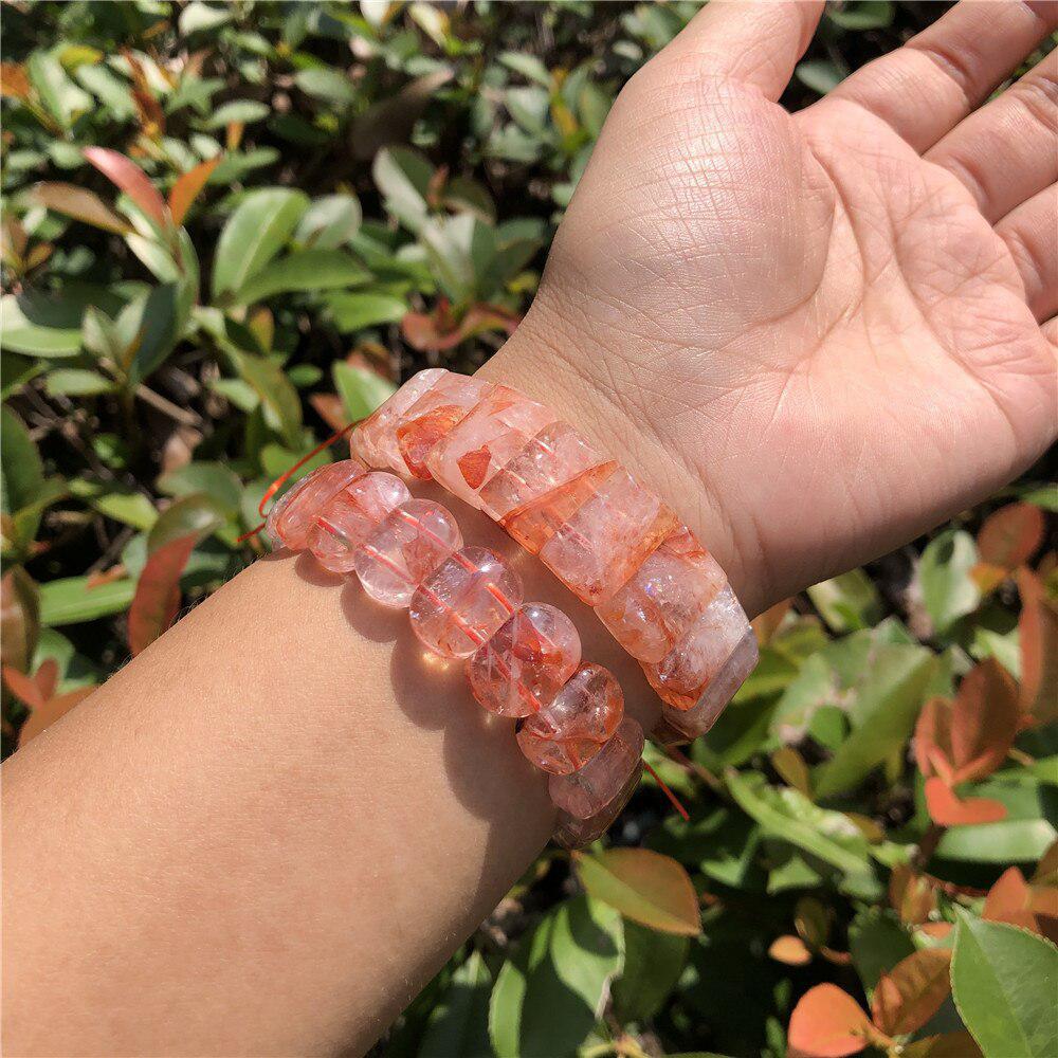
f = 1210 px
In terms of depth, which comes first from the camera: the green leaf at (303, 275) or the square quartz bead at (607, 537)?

the square quartz bead

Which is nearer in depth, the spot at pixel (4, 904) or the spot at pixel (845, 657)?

the spot at pixel (4, 904)

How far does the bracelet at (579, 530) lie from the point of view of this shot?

7.4 inches

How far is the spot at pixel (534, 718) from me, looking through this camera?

7.2 inches

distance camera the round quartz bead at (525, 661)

7.2 inches

